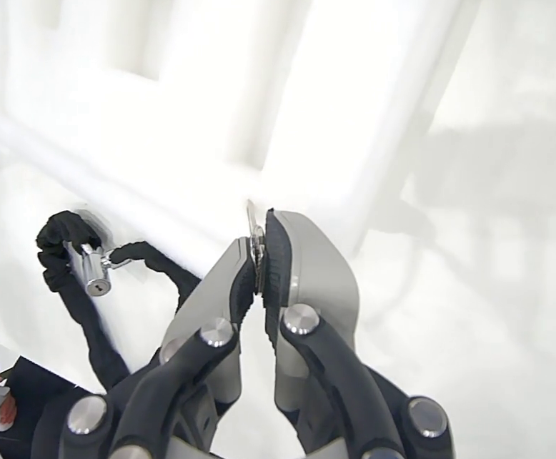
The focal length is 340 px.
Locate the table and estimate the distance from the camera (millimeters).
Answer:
[554, 317], 154 millimeters

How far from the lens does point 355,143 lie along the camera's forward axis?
0.143m

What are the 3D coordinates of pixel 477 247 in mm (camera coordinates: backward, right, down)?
(-163, 96, 9)

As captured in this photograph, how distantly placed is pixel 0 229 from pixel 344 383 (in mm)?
480

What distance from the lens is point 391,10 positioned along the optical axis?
0.406ft

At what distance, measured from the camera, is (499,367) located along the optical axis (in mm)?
172

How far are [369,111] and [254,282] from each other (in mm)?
81

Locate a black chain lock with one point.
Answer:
(57, 249)

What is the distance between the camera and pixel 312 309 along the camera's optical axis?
87mm

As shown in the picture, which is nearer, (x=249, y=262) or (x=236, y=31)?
(x=249, y=262)

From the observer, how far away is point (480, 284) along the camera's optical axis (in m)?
0.167

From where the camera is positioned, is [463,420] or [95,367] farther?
[95,367]

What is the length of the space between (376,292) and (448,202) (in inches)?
2.50

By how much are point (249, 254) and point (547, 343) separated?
0.154 meters

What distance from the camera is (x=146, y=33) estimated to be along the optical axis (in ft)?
0.644

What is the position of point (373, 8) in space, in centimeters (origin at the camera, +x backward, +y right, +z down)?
(-12.7, 3.5, -8.3)

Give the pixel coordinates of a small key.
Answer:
(255, 229)

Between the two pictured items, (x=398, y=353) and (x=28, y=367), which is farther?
(x=28, y=367)

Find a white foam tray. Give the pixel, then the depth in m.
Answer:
[399, 53], 0.126 m

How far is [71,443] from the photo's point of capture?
0.063 m

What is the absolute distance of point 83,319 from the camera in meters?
0.327
